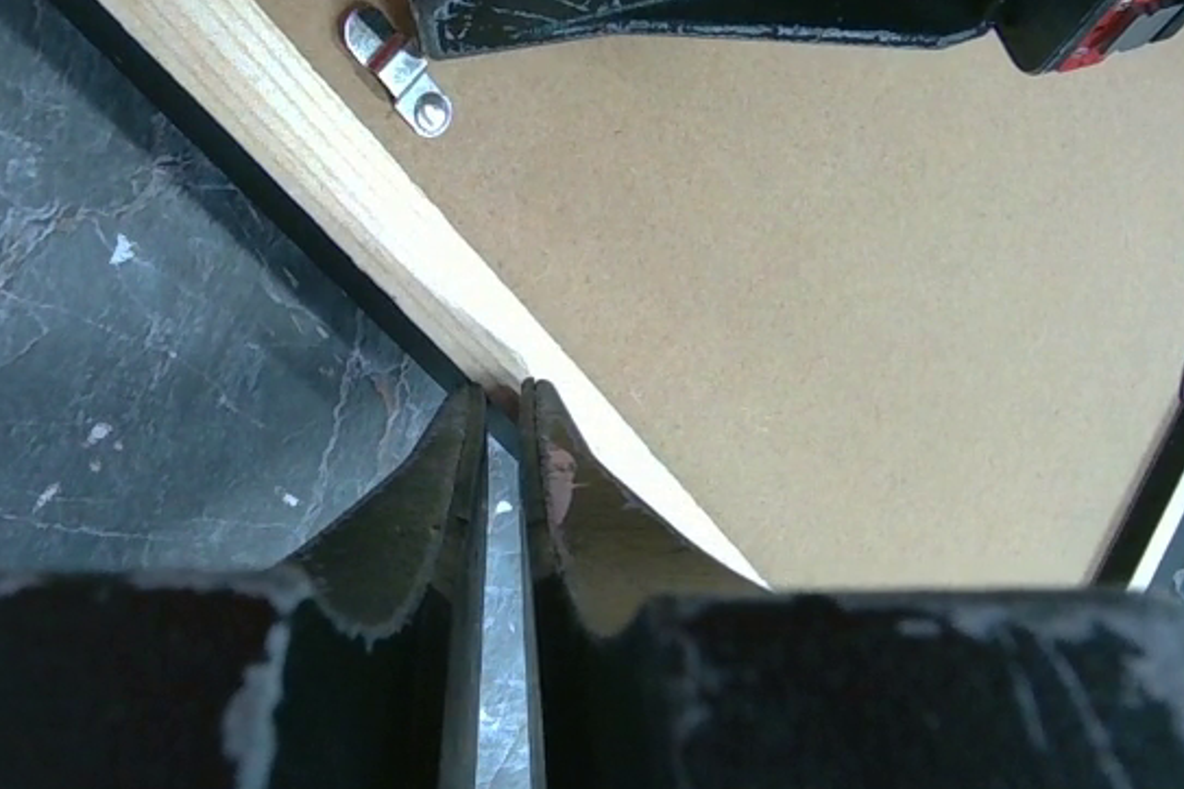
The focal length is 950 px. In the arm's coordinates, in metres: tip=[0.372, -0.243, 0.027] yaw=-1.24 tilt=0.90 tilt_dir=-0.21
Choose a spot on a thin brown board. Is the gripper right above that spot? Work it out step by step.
Thin brown board: pixel (873, 260)
Where the gripper would land: (449, 379)
Gap right in the image ≈ 0.108 m
Gap up in the image ≈ 0.014 m
Image right, in the arm's axes = (cos(yaw), sin(yaw)) = (cos(-1.24), sin(-1.24)) = (0.325, -0.946)
Image up, in the arm's axes = (-sin(yaw), cos(yaw)) = (0.946, 0.325)
Move = gap right * image right + gap up * image up = 0.108 * (0.325, -0.946) + 0.014 * (0.946, 0.325) = (0.048, -0.098) m
Goal = tip + move = (0.372, -0.243) + (0.048, -0.098) = (0.420, -0.341) m
Distance to move = sqrt(0.048^2 + (-0.098)^2) = 0.109 m
Lined up (within 0.02 m)? 0.109 >= 0.02, so no
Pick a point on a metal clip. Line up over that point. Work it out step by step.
Metal clip: pixel (378, 42)
Where the gripper would land: (449, 379)
Gap right in the image ≈ -0.017 m
Gap up in the image ≈ 0.055 m
Image right, in the arm's axes = (cos(yaw), sin(yaw)) = (cos(-1.24), sin(-1.24)) = (0.325, -0.946)
Image up, in the arm's axes = (-sin(yaw), cos(yaw)) = (0.946, 0.325)
Move = gap right * image right + gap up * image up = -0.017 * (0.325, -0.946) + 0.055 * (0.946, 0.325) = (0.047, 0.034) m
Goal = tip + move = (0.372, -0.243) + (0.047, 0.034) = (0.419, -0.209) m
Distance to move = sqrt(0.047^2 + 0.034^2) = 0.058 m
Lined up to begin with (within 0.02 m)? 0.058 >= 0.02, so no
